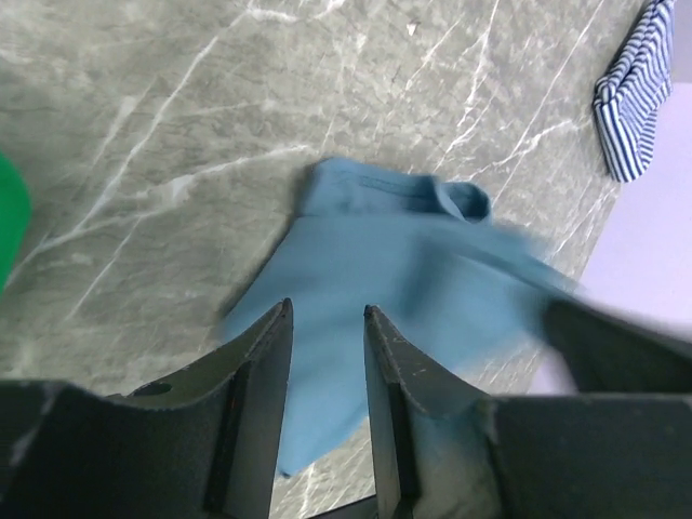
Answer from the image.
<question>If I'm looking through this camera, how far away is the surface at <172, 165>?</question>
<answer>Looks like 20.8 cm.</answer>
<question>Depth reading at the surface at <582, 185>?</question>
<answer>That's 58.4 cm.</answer>
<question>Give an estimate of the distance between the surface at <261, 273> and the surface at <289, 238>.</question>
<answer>Somewhere around 2.8 cm.</answer>
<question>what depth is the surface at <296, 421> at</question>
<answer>It's 30.4 cm away.</answer>
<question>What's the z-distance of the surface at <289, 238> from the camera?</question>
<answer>Estimated at 26.8 cm.</answer>
